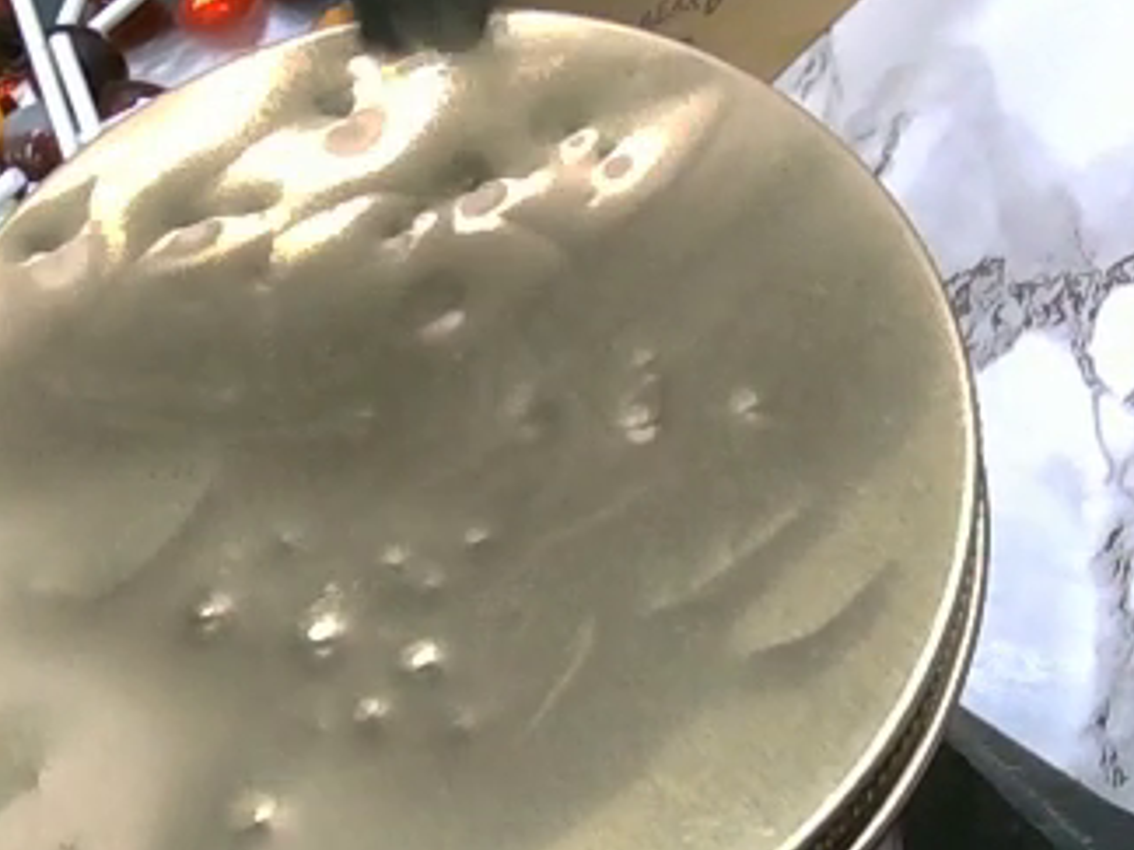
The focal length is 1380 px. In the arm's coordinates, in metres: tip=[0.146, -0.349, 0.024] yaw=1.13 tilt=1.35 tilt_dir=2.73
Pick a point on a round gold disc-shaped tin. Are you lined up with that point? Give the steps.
Round gold disc-shaped tin: at (418, 596)
Going straight down, the gripper lands at: (528, 731)
Error right in the picture ~ 0.002 m
Error up in the picture ~ -0.011 m (as if seen from straight overhead; perspective puts the point's pixel above the landing spot)
Picture right, in the arm's axes = (cos(yaw), sin(yaw)) = (cos(1.13), sin(1.13)) = (0.427, 0.904)
Picture up, in the arm's axes = (-sin(yaw), cos(yaw)) = (-0.904, 0.427)
Move = error right * picture right + error up * picture up = 0.002 * (0.427, 0.904) + (-0.011) * (-0.904, 0.427) = (0.011, -0.003) m
New position = tip + move = (0.146, -0.349) + (0.011, -0.003) = (0.157, -0.352) m
Length of the move = sqrt(0.011**2 + (-0.003)**2) = 0.011 m
Lined up (within 0.02 m)? 0.011 < 0.02, so yes
